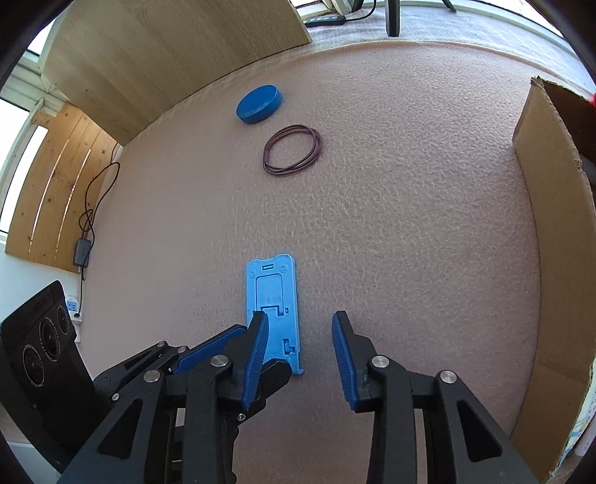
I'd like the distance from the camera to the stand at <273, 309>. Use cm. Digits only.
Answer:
14.3
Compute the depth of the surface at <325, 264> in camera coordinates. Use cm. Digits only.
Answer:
14.2
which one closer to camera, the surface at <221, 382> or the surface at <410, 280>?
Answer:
surface at <221, 382>
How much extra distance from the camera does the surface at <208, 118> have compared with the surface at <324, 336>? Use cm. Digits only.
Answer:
11.2
